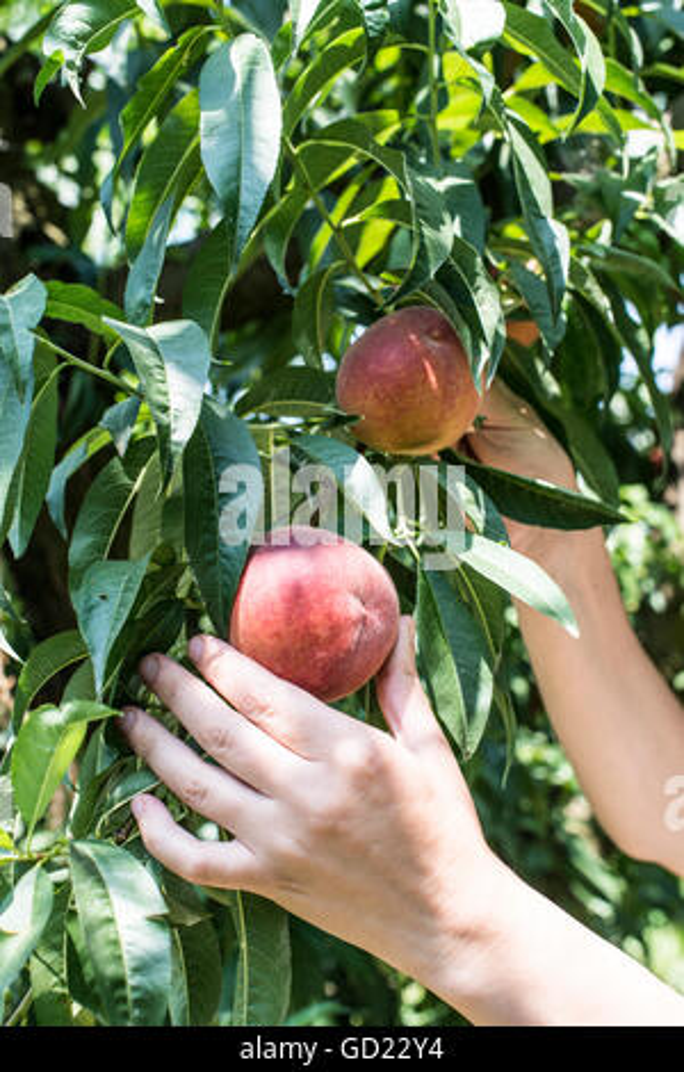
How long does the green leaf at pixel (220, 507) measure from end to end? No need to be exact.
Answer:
92 mm
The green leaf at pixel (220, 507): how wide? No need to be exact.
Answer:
31 mm
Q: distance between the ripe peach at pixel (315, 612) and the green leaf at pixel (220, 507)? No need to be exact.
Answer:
60 mm
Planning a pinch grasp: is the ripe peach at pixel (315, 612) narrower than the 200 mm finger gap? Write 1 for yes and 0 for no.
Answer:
1
